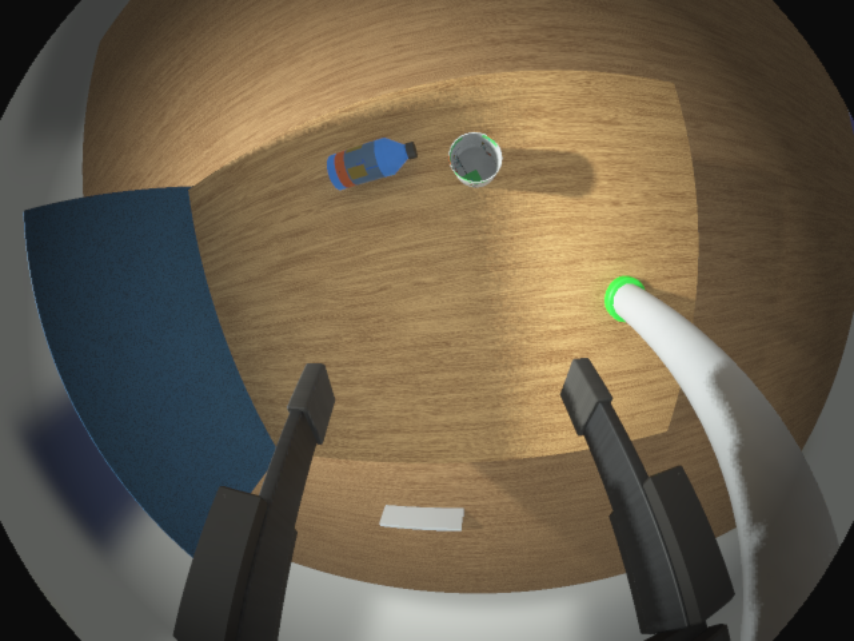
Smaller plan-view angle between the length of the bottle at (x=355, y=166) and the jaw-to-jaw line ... 11 deg
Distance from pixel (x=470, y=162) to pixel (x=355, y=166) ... 0.193 m
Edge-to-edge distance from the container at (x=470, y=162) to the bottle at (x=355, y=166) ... 0.061 m
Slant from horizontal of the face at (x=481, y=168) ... 0 deg
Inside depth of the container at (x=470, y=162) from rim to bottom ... 0.090 m
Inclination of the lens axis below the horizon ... 67 deg
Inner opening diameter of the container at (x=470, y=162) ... 0.073 m
